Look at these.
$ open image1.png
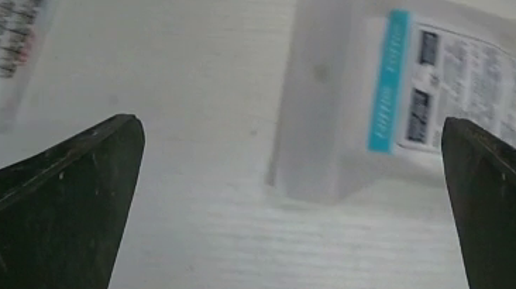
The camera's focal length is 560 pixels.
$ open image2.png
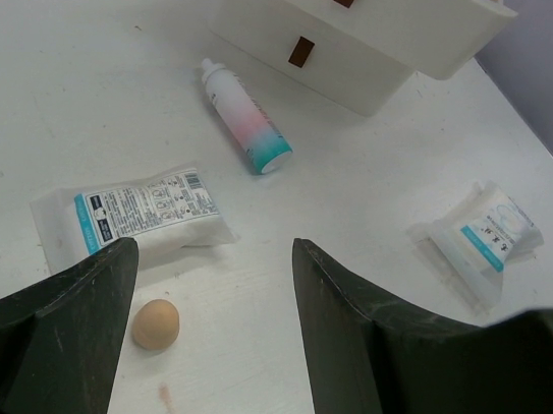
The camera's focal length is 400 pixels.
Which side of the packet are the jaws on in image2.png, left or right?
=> right
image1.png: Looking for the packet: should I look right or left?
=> right
